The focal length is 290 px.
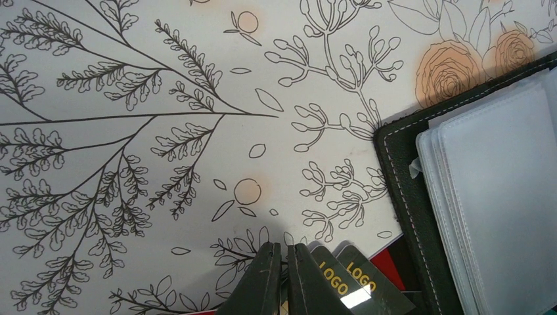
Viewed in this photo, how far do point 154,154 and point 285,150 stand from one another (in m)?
0.041

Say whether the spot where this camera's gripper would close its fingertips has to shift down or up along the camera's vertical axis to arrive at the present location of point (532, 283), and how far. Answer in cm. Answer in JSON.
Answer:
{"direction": "down", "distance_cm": 2.0}

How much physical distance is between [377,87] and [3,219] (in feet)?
0.402

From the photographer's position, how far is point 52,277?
7.8 cm

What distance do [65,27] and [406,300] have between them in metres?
0.148

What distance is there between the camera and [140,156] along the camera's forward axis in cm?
8.4

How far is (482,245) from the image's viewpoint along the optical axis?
0.111 meters

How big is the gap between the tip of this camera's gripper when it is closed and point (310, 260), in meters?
0.020

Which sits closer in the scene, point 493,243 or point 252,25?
point 252,25

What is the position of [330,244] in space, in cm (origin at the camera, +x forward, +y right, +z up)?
(10.5, 1.9, -3.2)

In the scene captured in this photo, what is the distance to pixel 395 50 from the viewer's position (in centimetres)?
11.0

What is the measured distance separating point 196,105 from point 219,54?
1.8 centimetres

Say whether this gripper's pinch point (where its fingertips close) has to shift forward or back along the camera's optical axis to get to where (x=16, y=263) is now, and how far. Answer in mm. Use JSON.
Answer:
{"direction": "back", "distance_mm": 20}

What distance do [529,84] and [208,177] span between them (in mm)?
130

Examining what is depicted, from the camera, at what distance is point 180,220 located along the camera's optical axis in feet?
0.289

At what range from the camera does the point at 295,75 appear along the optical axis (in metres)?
0.097

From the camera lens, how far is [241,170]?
3.67 inches

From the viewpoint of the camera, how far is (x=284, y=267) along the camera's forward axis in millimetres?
99

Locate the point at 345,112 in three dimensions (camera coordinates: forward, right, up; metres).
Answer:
(0.104, 0.024, 0.016)

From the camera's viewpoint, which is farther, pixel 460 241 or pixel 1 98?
pixel 460 241

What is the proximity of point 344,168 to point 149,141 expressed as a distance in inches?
2.63

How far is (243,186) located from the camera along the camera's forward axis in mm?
94

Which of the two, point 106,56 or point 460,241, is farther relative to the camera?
point 460,241

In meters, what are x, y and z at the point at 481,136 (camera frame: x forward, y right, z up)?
(0.105, 0.075, 0.008)

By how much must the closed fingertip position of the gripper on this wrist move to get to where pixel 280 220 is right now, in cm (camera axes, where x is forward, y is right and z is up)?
(0.3, -0.2, 1.2)
